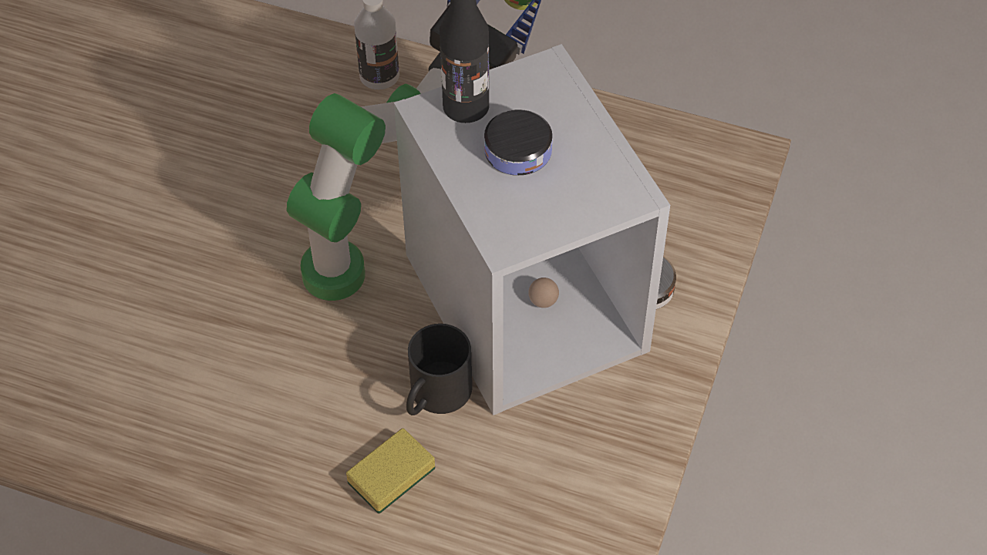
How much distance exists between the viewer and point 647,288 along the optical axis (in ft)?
6.973

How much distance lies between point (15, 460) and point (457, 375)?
60.2 centimetres

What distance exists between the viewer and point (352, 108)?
2121mm

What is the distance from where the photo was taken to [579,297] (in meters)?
2.288

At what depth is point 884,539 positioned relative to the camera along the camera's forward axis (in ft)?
9.663

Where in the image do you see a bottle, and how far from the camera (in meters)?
(376, 45), 2.457 meters

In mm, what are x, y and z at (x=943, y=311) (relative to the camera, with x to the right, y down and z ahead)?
(901, 69, 3234)

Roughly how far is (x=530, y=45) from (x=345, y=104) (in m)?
1.590

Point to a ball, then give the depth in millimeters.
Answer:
(544, 292), 2246 millimeters

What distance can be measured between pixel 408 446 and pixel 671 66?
67.70 inches

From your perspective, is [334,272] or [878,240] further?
[878,240]

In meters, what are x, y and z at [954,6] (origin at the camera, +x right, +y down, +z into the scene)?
(1.063, -0.625, 3.726)

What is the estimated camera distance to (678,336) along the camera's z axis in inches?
89.26

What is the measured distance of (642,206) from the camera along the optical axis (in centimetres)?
198.2

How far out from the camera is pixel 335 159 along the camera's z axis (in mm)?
2135

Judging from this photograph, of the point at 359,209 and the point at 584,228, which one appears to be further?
the point at 359,209

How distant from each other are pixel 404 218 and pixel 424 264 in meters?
0.072

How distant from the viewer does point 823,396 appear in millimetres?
3121
